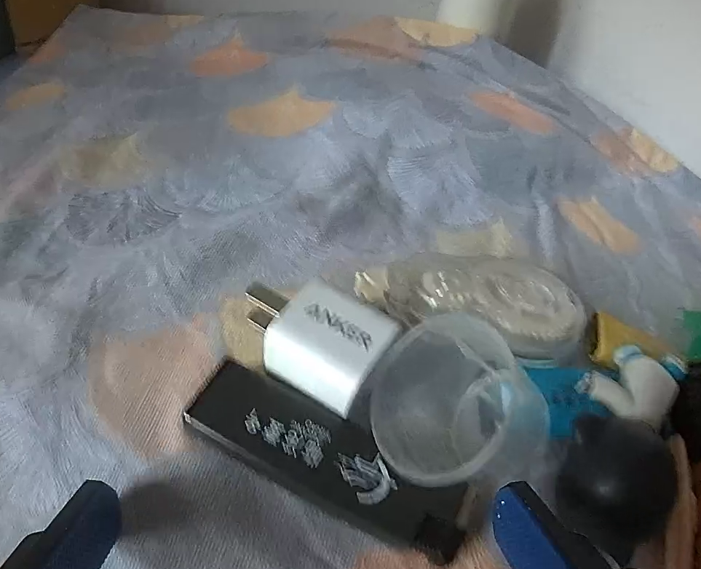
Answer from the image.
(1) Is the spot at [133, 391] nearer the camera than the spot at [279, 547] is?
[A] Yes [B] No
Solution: [B] No
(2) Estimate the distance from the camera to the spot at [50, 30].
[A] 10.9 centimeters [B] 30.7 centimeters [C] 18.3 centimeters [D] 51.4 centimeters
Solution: [B] 30.7 centimeters
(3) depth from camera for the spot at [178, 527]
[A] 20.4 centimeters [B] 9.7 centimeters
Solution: [B] 9.7 centimeters
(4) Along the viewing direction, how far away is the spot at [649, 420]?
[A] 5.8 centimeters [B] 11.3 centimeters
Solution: [B] 11.3 centimeters
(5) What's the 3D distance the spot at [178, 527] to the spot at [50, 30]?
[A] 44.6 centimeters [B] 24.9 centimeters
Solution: [A] 44.6 centimeters
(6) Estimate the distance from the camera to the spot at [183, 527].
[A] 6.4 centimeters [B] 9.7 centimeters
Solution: [B] 9.7 centimeters
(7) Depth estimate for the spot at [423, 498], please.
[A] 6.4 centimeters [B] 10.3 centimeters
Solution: [B] 10.3 centimeters
